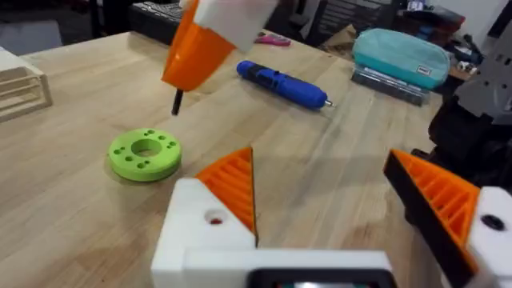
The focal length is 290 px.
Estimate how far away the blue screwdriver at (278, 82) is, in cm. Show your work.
Physical size: about 22.1 cm
Endpoints: (237, 64), (332, 106)
Size in the image = sqrt((332 - 237)^2 + (106 - 64)^2) = 104 px
Depth = focal length * physical size / size in the image = 290 * 22.1 / 104 = 61.6 cm
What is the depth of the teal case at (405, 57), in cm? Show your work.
Physical size: about 23.9 cm
Endpoints: (357, 39), (447, 73)
Size in the image = sqrt((447 - 357)^2 + (73 - 39)^2) = 96 px
Depth = focal length * physical size / size in the image = 290 * 23.9 / 96 = 72.2 cm
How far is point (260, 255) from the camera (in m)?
0.123
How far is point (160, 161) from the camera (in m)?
0.366
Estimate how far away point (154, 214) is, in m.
0.328
